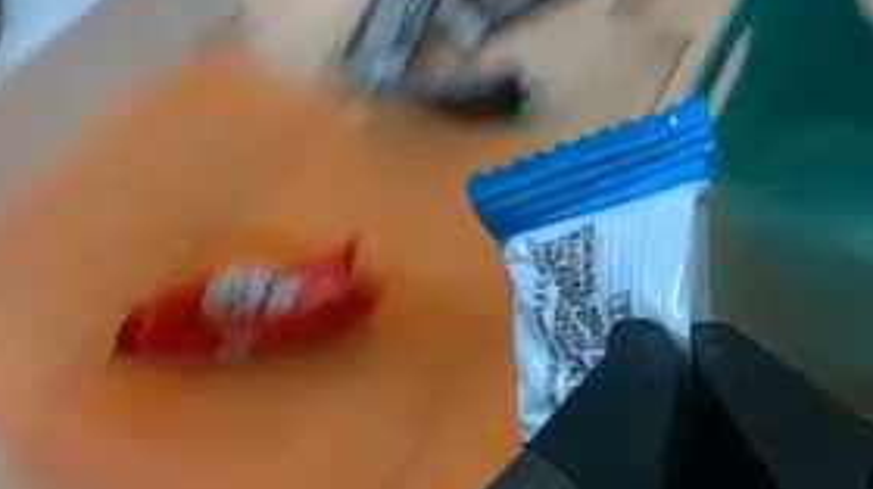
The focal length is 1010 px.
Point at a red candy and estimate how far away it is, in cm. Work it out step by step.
Pixel: (250, 313)
Edges: (115, 340), (374, 284)
Apparent span = sqrt((374 - 115)^2 + (340 - 284)^2) = 265 px
Physical span: about 7.7 cm
Depth = focal length * physical span / apparent span = 1010 * 7.7 / 265 = 29.3 cm
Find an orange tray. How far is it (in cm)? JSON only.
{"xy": [291, 459], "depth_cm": 29.6}
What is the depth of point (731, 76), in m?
0.342
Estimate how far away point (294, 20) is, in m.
0.446
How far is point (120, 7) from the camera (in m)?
0.374
